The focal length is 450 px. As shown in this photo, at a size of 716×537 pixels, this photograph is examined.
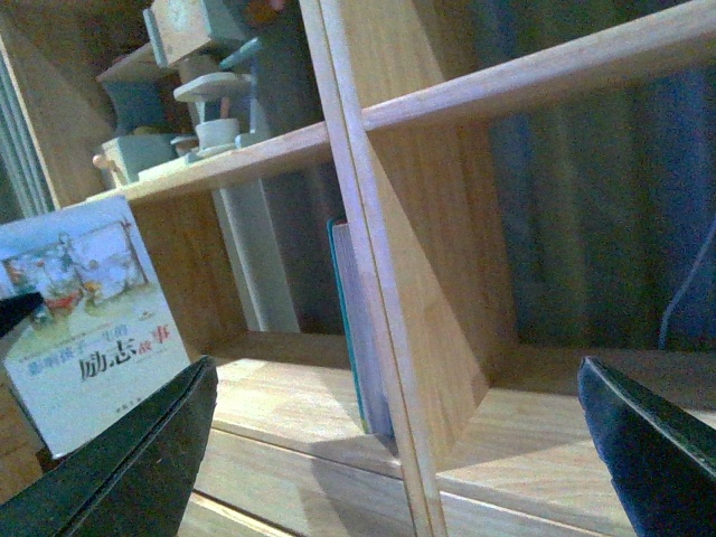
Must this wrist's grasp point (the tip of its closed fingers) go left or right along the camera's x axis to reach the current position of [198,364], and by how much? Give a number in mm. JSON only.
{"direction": "left", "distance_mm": 41}

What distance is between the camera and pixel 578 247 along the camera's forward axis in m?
0.699

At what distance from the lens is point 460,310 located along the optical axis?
49.0 centimetres

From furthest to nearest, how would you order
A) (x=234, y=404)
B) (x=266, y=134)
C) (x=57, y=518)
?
(x=234, y=404), (x=266, y=134), (x=57, y=518)

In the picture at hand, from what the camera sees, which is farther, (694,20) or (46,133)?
(46,133)

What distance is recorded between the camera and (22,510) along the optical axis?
59 millimetres

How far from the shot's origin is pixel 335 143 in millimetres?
376

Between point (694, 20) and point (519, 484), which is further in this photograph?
point (519, 484)

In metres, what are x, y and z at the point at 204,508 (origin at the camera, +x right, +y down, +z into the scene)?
(-0.249, 0.382, 0.716)

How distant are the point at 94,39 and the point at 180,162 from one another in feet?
1.159

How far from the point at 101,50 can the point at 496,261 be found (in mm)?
758

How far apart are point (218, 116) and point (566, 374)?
0.548 meters

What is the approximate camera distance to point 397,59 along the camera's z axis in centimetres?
40.8

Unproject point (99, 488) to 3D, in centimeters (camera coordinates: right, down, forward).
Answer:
(-3.7, 3.0, 6.2)

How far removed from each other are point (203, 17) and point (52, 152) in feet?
1.246

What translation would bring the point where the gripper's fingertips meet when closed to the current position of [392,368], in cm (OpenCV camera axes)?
(2.4, 6.6, 31.1)

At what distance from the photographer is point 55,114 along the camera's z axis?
28.05 inches

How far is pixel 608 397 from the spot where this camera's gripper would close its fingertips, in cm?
4.4

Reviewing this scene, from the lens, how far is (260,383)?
719 mm

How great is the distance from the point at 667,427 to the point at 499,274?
538mm

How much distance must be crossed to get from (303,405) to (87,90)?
0.644 meters

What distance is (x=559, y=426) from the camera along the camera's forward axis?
1.484ft

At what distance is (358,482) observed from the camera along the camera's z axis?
0.490 metres

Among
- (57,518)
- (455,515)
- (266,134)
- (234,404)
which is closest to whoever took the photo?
(57,518)

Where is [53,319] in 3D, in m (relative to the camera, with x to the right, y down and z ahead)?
(-0.208, 0.032, 0.301)

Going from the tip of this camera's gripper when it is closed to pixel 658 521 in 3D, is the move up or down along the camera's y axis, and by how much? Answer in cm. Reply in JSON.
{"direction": "down", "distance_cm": 2.1}
